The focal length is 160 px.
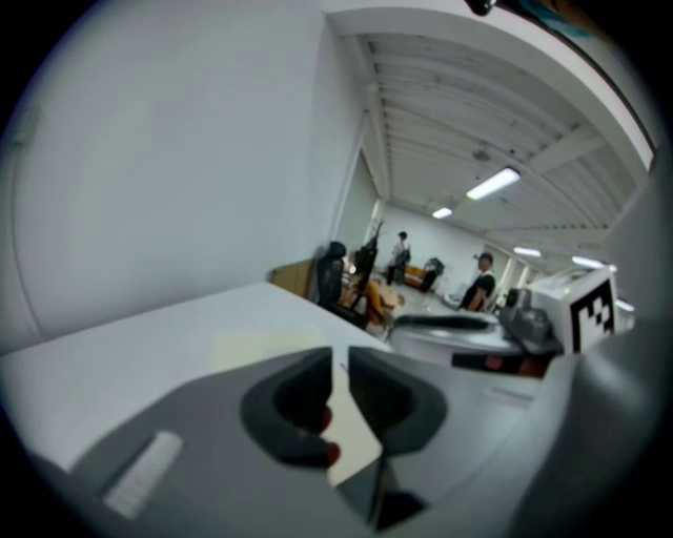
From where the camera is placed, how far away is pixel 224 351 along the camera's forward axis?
261 mm

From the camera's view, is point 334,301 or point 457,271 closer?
point 334,301

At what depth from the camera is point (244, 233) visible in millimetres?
658

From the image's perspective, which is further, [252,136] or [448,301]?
[448,301]

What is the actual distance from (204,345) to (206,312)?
133mm

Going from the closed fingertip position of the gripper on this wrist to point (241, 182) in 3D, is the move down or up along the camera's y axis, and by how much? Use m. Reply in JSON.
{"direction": "up", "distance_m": 0.408}

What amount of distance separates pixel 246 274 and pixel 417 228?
200.60 inches

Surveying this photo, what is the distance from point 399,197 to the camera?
4625 millimetres

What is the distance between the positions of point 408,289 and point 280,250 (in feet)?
14.170

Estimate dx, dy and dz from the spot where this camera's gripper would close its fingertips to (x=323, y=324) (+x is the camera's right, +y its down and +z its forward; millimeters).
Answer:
(-57, 132, 400)

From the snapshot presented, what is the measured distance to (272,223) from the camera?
816mm

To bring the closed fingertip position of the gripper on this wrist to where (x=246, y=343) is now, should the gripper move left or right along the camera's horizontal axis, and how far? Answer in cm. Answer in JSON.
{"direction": "left", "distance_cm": 20.7}

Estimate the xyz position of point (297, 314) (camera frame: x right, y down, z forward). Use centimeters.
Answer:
(-14.1, 15.8, 52.5)

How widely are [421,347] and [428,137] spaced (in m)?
2.527

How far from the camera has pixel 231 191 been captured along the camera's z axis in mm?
520

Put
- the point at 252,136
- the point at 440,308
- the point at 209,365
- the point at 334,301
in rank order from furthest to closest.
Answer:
1. the point at 440,308
2. the point at 334,301
3. the point at 252,136
4. the point at 209,365

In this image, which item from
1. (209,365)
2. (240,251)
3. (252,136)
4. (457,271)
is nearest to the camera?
(209,365)

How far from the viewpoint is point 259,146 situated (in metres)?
0.536

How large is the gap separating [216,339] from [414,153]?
3083 mm

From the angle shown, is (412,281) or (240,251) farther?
(412,281)

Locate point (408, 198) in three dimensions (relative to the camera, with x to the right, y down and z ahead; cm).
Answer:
(220.2, -221.7, 446.6)

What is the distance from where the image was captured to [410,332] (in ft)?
0.375

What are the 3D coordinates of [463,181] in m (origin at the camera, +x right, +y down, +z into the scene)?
(2.254, -1.583, 2.195)

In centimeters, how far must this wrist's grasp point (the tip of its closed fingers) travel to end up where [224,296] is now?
56.0

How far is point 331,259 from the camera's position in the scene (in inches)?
61.42

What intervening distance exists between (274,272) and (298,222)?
1.229 feet

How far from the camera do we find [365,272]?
3.213m
